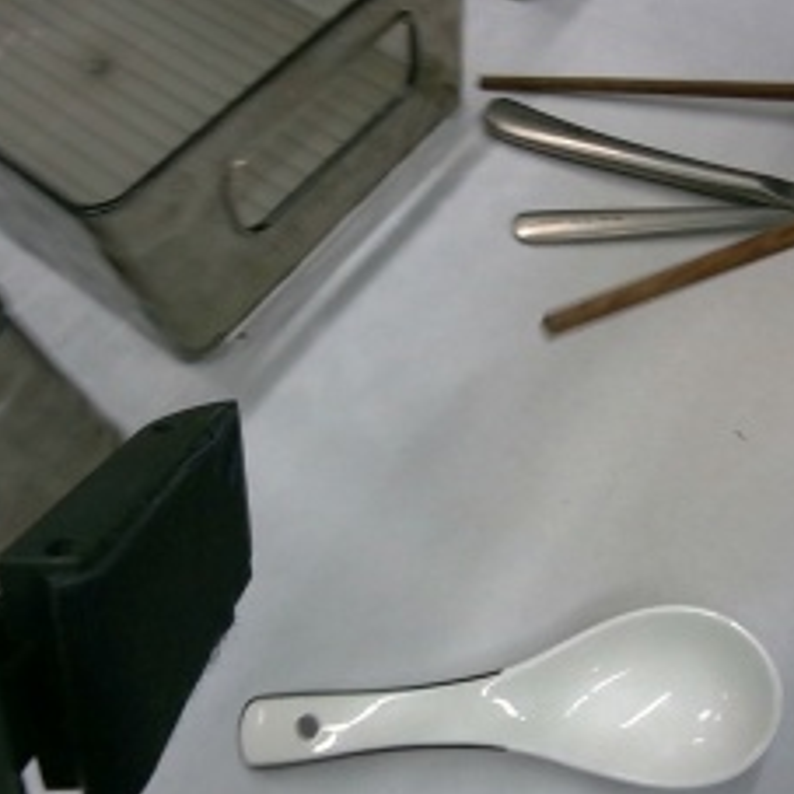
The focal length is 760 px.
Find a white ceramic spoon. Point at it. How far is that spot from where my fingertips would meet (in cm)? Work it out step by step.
Where the fingertips would meet: pixel (536, 439), depth: about 11.4 cm
White ceramic spoon: pixel (645, 704), depth: about 19.5 cm
Ahead = object depth - fingertip depth = 19.5 - 11.4 = 8.1 cm
Right of the fingertips: about 3.5 cm
Down from the fingertips: about 7.4 cm
Distance = sqrt(ahead^2 + right^2 + down^2) = sqrt(8.1^2 + 3.5^2 + 7.4^2) = 11.5 cm
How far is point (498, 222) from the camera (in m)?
0.271
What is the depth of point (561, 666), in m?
0.196
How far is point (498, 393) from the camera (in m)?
0.241
